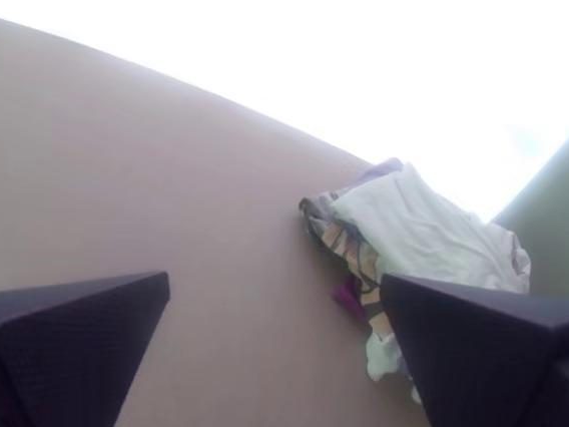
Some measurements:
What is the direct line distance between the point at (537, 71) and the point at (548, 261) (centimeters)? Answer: Around 50.0 cm
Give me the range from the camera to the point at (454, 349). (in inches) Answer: Around 2.7 in
